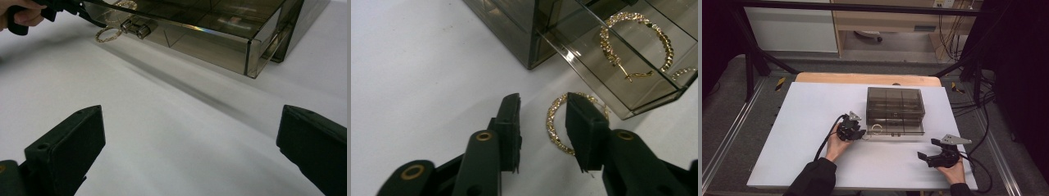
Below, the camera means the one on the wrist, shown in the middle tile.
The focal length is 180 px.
which is nearer, point 684,37 or the table located at 432,91
[A] the table located at 432,91
[B] point 684,37
[A] the table located at 432,91

At what distance from the camera does the drawer located at 665,40 appear?
[A] 105 mm
[B] 23 mm
[C] 49 mm
[D] 11 mm
[A] 105 mm

How far does point 370,86 lie from the point of view of this shot?
[A] 124 mm
[B] 83 mm
[A] 124 mm

Could you estimate how far point 535,184 is from the camera?
[A] 49 mm
[B] 23 mm
[C] 104 mm
[C] 104 mm

How far back from the lens is point 654,21?
[A] 76 mm
[B] 35 mm
[C] 162 mm
[D] 348 mm
[C] 162 mm

Next: point 442,136 or point 651,78, which is closer to the camera?
[A] point 442,136
[B] point 651,78
[B] point 651,78

Based on this photo, what's the distance between the table located at 432,91 and the drawer located at 665,40?
[A] 153 mm
[B] 73 mm
[A] 153 mm

